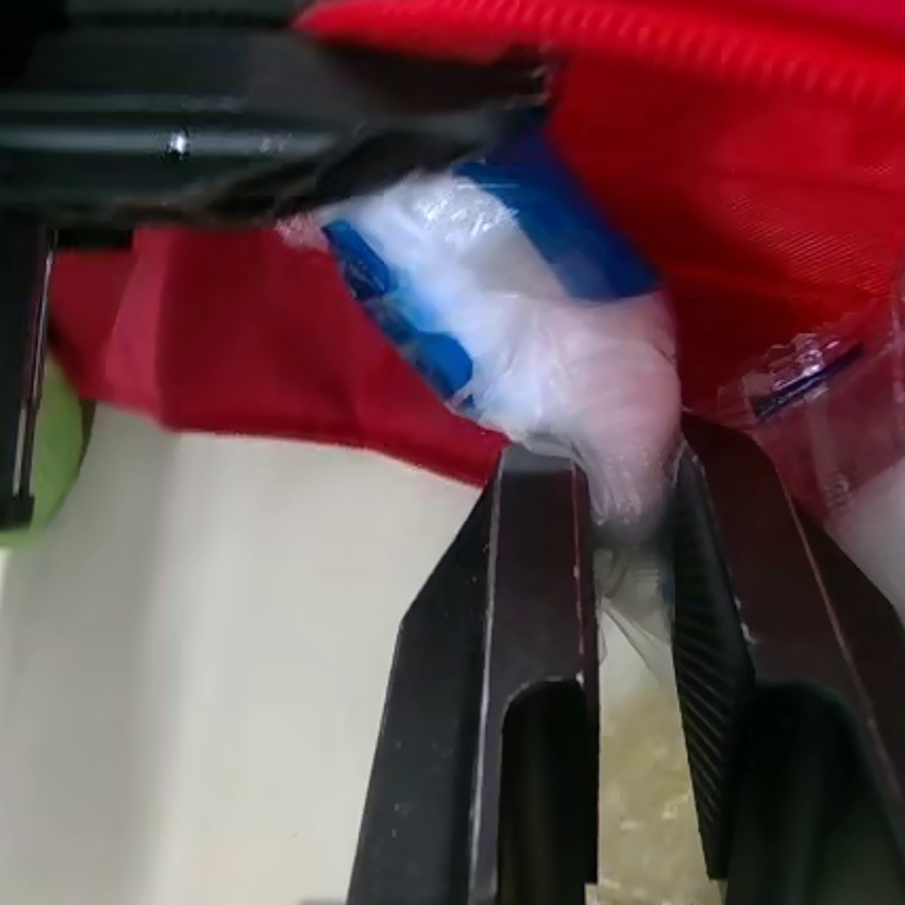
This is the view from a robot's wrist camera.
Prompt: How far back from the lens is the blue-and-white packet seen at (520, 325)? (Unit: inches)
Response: 3.1 in

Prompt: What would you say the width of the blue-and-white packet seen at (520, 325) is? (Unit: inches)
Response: 1.0 in

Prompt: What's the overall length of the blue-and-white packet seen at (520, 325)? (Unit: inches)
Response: 1.5 in

